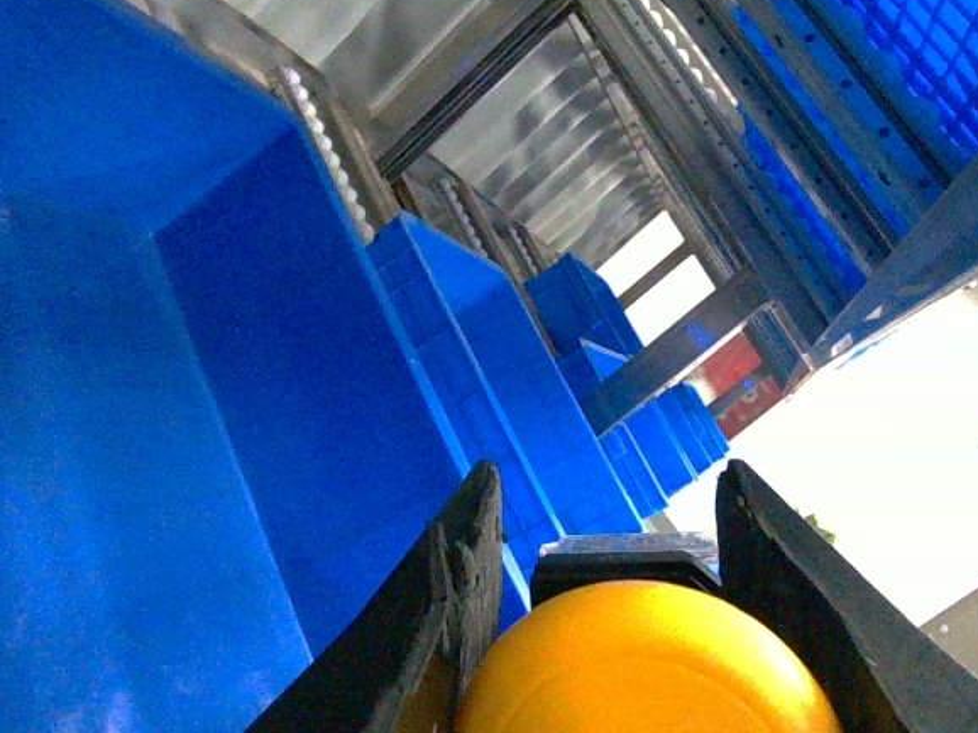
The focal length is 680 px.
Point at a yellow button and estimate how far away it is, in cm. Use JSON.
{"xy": [653, 666], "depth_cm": 6.3}
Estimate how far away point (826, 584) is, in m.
0.07
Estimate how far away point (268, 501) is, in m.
0.52
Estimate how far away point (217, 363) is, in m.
0.55
